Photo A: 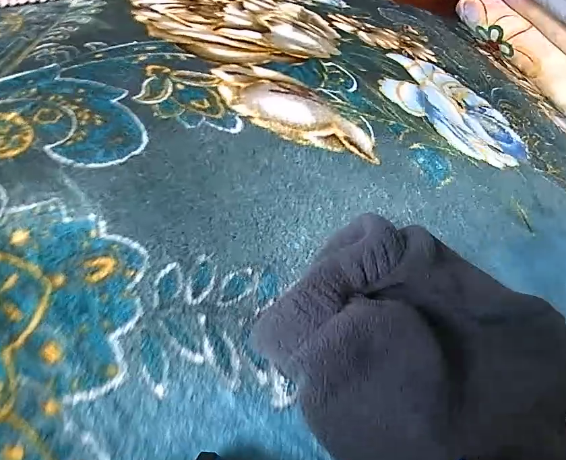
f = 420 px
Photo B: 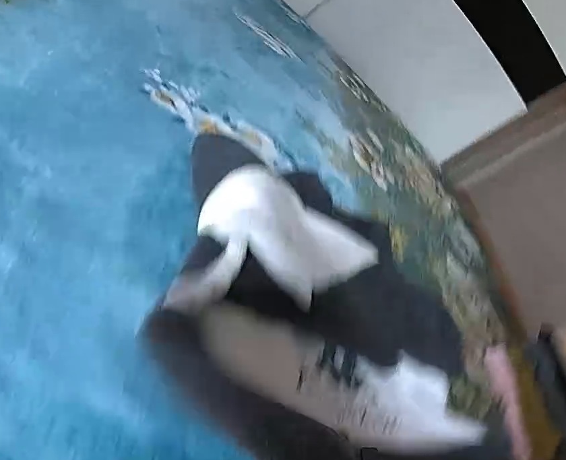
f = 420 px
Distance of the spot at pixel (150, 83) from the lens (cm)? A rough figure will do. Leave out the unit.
45

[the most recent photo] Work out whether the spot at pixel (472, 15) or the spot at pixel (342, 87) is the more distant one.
spot at pixel (472, 15)

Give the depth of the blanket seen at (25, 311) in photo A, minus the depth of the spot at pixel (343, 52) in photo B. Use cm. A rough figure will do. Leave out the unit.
-169

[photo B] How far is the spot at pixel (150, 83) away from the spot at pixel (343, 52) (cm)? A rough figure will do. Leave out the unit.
157

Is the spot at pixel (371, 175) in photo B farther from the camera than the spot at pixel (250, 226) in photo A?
yes

